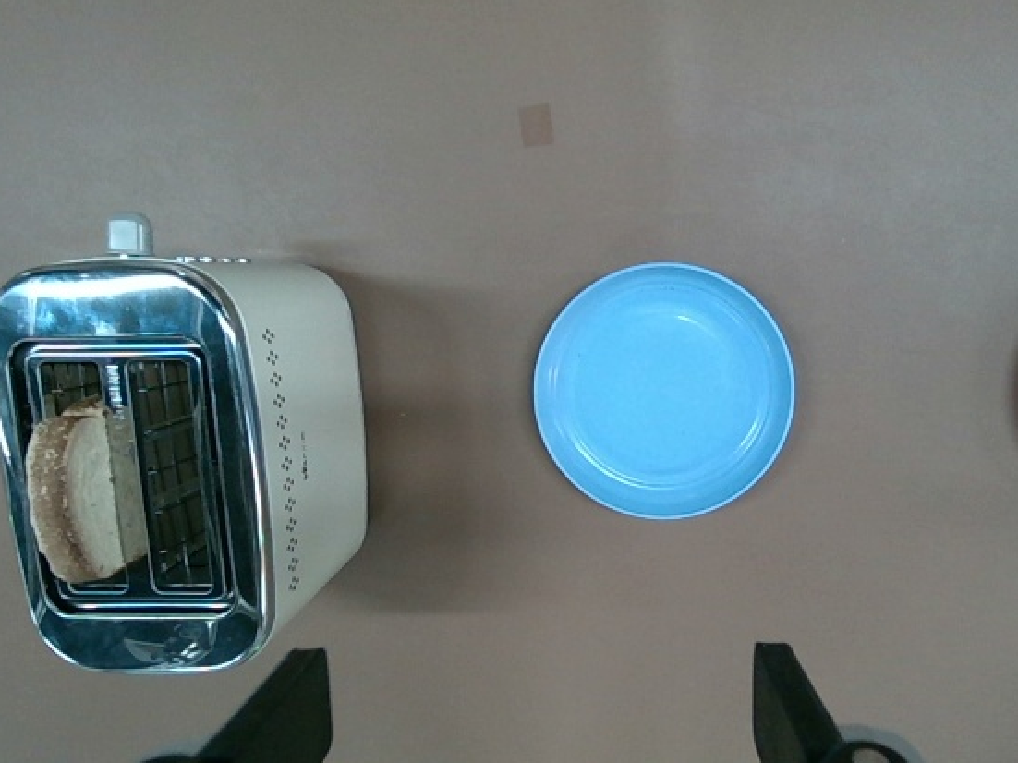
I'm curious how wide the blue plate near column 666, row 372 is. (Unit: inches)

approximately 7.8 inches

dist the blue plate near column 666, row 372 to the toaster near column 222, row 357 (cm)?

approximately 31.0 centimetres

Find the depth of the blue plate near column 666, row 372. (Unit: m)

approximately 0.559 metres

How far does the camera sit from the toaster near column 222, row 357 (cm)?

approximately 39.7 centimetres

